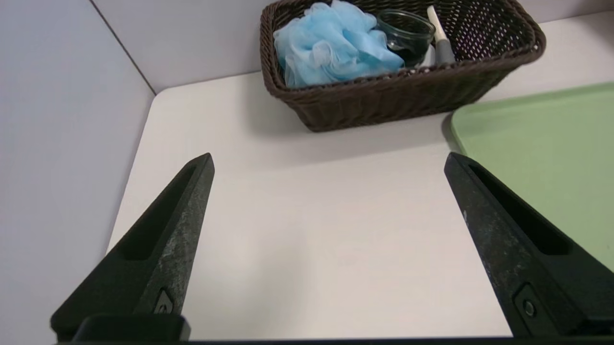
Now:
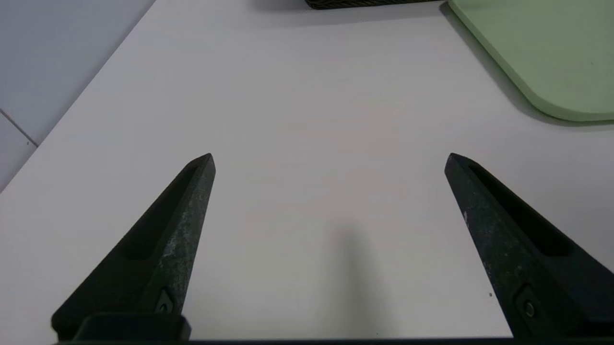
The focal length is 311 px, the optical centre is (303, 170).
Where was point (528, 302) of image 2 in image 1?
on the gripper
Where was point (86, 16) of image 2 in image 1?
[83, 199]
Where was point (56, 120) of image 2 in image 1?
hidden
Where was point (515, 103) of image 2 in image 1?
hidden
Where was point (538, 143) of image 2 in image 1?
out of view
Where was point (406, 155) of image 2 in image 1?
out of view
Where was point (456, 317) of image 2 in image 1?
out of view
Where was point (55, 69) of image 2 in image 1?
[65, 283]
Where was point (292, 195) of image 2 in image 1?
out of view
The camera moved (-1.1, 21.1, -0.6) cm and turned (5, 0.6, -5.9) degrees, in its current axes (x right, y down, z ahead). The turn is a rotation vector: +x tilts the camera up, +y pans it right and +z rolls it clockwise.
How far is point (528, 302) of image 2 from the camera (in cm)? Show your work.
Match in image 1: it moves with the camera, so can't triangulate
Depth by eye ≈ 7.5 cm
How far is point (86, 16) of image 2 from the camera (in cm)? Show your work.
Match in image 1: (83, 199)
Lens distortion: small
With the camera's turn undone = (83, 199) rotated by (-5, -0.6, 5.9) degrees = (73, 203)
Shift in y = 203 − 16 = 187 px
Pixels from centre = 203 − 170 = 33 px
Depth = (focal length × move down − pixels from centre × move ahead) / shift = (311 × 21.1 − 33 × (-0.6)) / 187 = (6562.1 − (-19.8)) / 187 = 6581.9 / 187 = 35.2 cm
